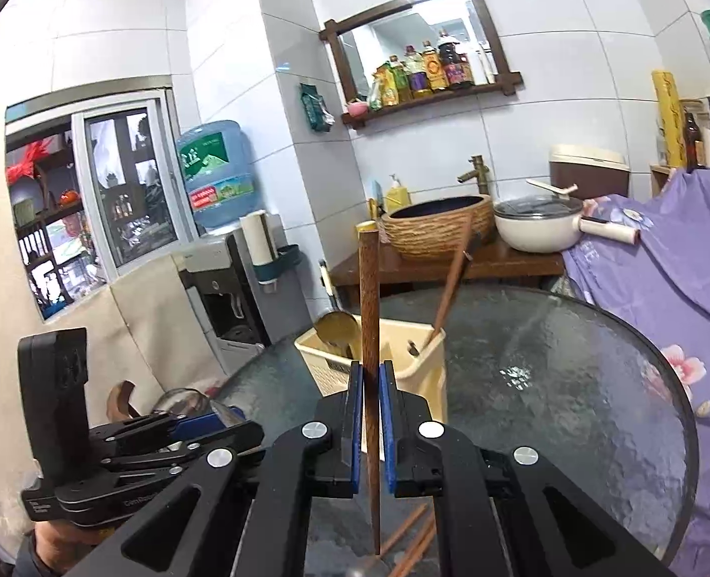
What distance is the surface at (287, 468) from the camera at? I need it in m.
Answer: About 0.065 metres.
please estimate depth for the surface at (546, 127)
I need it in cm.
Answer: About 88.8 centimetres.
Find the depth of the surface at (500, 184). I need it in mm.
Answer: About 1080 millimetres.
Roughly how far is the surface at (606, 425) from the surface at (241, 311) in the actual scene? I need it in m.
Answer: About 1.110 metres.
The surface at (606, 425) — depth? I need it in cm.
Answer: About 24.1 centimetres.
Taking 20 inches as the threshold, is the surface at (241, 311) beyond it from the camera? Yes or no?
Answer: Yes.
